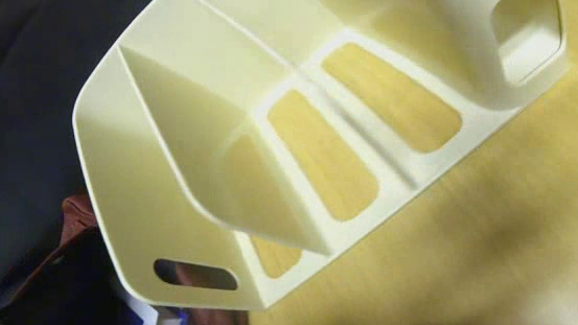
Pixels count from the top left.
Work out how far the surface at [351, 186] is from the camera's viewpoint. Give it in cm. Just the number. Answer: 22.8
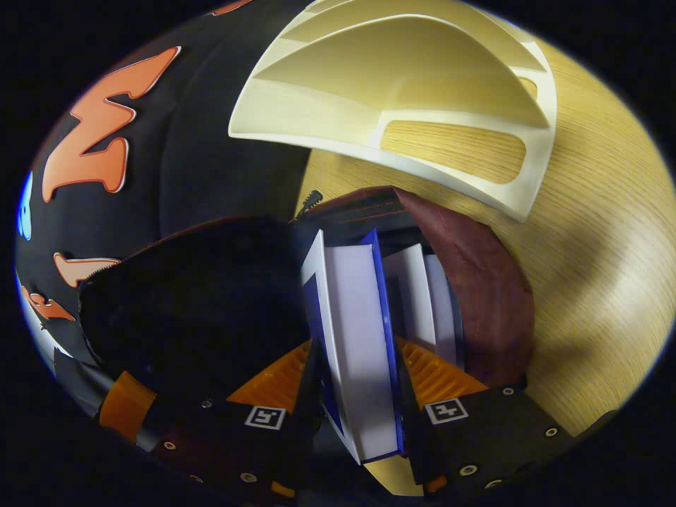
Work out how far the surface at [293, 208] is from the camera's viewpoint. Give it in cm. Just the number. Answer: 46.6
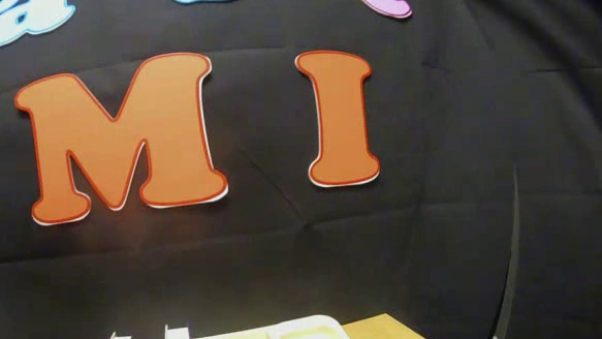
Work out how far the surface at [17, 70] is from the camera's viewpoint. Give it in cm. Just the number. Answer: 44.0
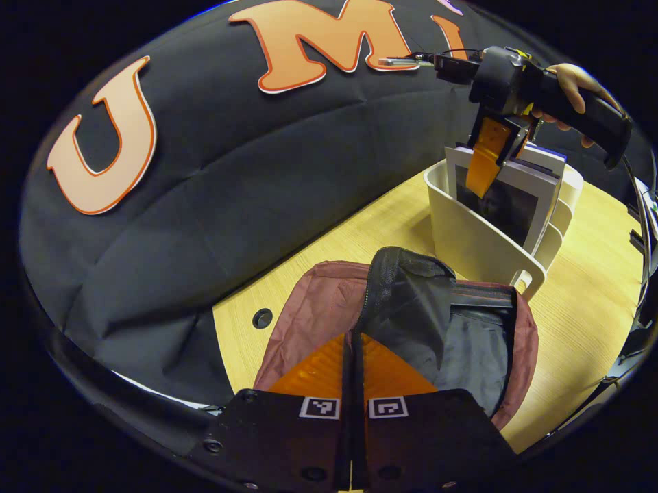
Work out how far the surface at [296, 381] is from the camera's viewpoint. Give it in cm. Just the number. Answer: 8.3
